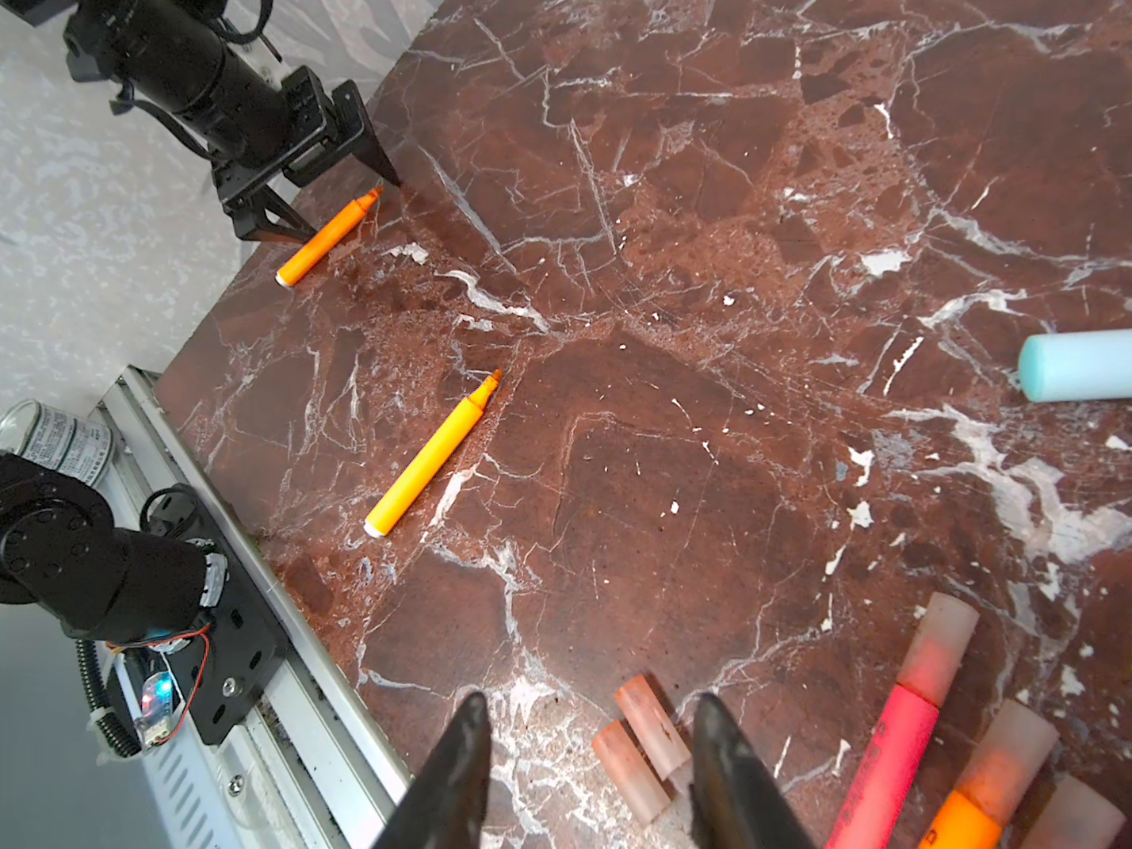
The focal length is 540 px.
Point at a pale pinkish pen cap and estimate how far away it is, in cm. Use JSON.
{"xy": [944, 632], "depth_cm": 19.8}
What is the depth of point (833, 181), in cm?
30.4
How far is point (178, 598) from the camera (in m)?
0.340
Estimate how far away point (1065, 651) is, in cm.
19.2
